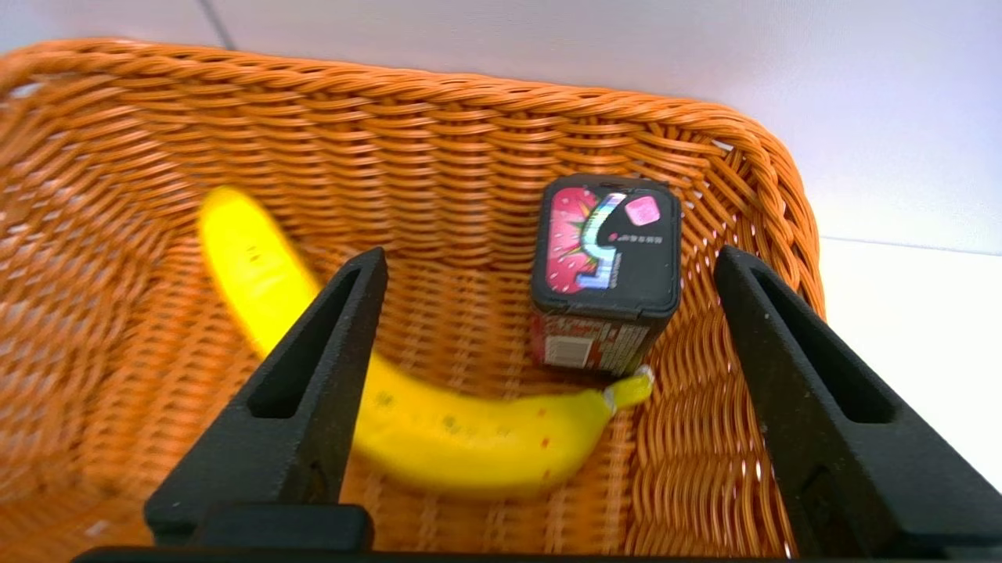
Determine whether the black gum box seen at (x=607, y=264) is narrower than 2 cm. No
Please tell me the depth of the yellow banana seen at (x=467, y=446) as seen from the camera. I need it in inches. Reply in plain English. Measured from the camera, the yellow banana seen at (x=467, y=446) is 7.0 in away.
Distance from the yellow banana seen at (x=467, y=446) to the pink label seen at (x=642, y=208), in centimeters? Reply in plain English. The direct distance between the pink label seen at (x=642, y=208) and the yellow banana seen at (x=467, y=446) works out to 10.1 cm.
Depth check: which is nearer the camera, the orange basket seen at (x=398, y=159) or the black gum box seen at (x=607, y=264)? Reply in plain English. The nearer to the camera, of the orange basket seen at (x=398, y=159) and the black gum box seen at (x=607, y=264), is the black gum box.
